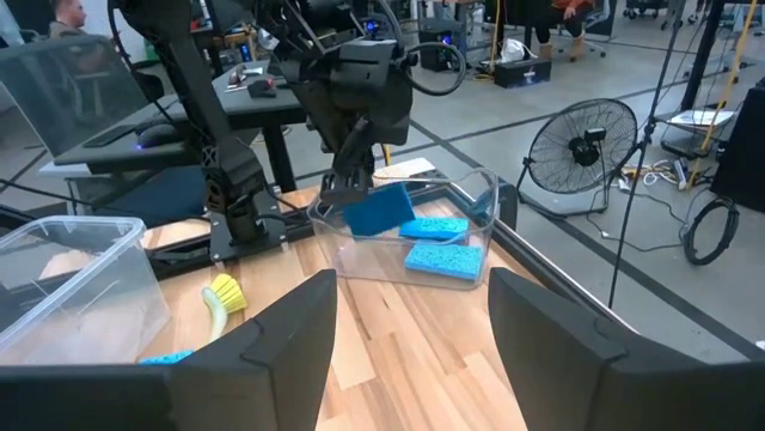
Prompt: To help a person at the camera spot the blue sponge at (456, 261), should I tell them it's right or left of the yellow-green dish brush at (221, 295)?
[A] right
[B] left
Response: A

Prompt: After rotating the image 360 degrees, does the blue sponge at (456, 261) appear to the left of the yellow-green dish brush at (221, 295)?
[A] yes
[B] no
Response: B

